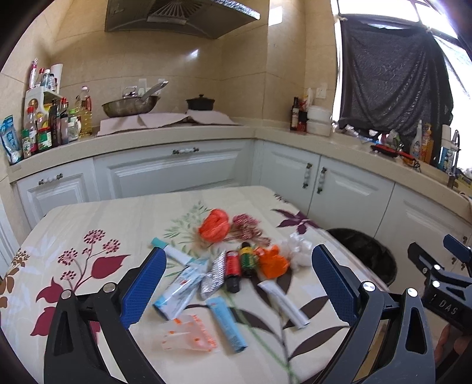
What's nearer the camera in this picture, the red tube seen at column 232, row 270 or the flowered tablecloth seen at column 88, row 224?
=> red tube
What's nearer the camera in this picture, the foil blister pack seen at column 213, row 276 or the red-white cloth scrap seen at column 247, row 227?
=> foil blister pack
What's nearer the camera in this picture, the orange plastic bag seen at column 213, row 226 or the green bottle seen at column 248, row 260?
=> green bottle
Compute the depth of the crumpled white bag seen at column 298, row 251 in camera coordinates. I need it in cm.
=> 28.5
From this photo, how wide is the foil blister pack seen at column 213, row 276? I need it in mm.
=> 27
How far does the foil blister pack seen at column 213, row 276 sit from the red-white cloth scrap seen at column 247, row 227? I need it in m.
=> 0.138
